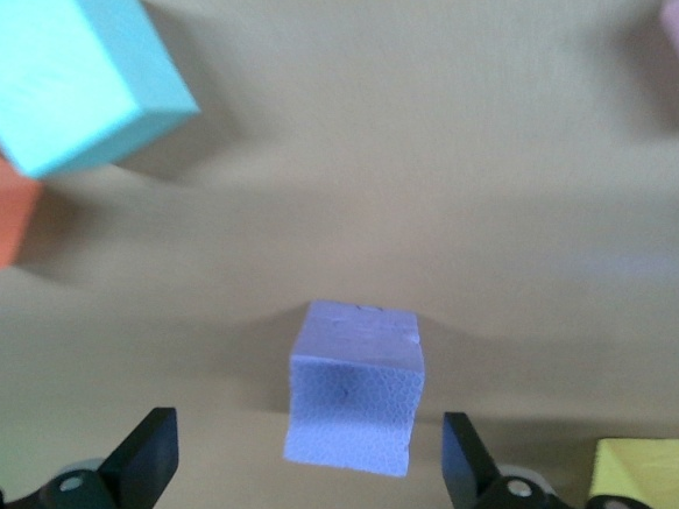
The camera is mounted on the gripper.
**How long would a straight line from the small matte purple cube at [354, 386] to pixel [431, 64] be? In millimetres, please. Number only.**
148

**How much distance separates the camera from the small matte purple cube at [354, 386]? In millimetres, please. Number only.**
186

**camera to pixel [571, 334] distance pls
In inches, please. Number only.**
9.5

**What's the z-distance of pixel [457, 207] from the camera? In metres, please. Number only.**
0.227

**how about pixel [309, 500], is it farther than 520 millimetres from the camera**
no

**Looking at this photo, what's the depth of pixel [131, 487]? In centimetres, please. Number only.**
11.6

